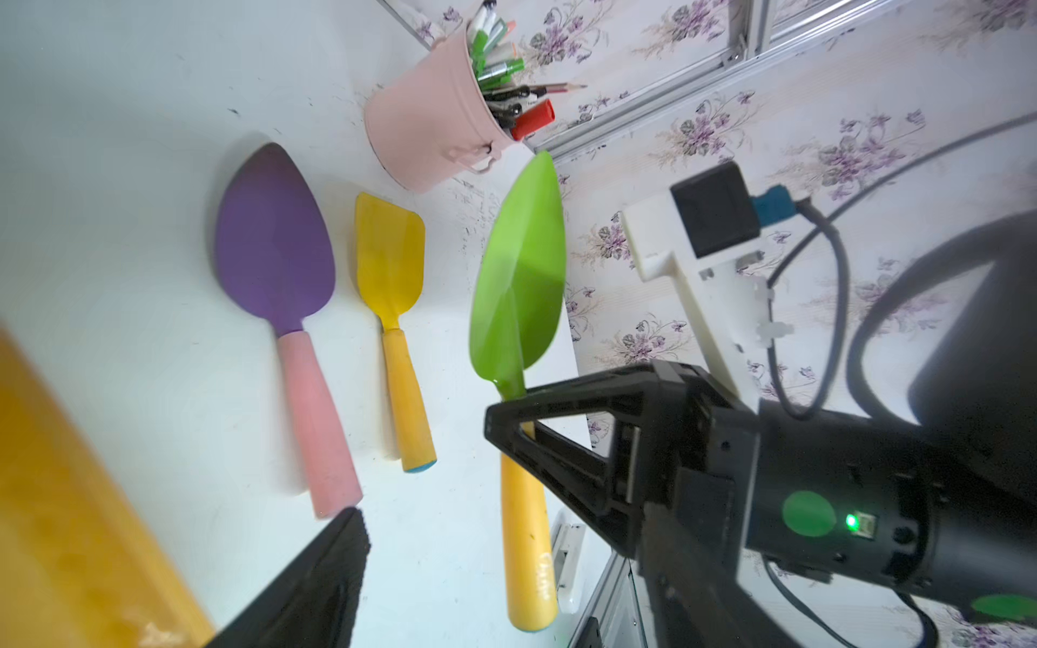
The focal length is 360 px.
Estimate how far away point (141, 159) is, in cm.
18.5
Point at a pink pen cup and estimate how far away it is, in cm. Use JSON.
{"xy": [433, 131], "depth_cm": 30.7}
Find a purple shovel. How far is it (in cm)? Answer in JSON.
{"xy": [275, 262], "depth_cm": 22.9}
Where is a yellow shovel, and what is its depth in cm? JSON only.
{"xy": [390, 228], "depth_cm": 30.2}
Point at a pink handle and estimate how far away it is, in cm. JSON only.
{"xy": [332, 480], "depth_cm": 20.6}
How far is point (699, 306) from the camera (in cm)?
13.7
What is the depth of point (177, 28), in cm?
21.1
